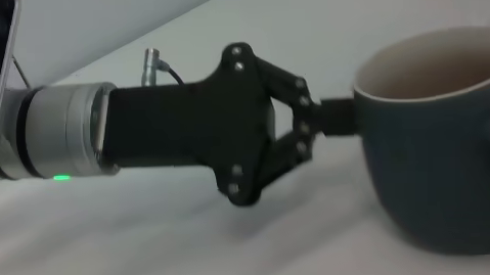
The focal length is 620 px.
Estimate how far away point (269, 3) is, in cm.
79.7
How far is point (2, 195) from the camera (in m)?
0.567
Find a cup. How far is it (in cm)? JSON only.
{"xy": [436, 180], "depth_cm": 28.2}
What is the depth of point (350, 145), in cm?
42.3
